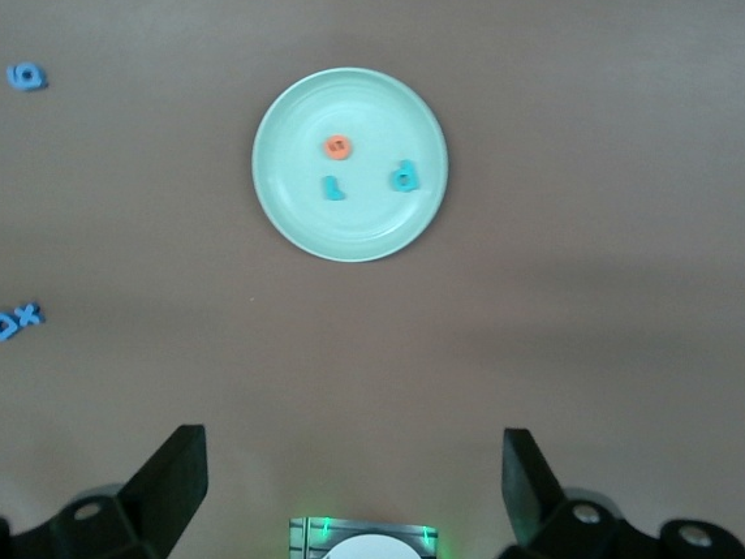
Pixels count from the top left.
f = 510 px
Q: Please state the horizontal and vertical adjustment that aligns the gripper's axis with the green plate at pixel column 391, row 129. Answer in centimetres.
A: The sideways and vertical offset from the gripper's axis to the green plate at pixel column 391, row 129 is 1.3 cm to the right and 14.9 cm up.
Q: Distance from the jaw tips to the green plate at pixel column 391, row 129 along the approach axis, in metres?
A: Along the tool axis, the green plate at pixel column 391, row 129 sits beyond the tool tip by 0.385 m.
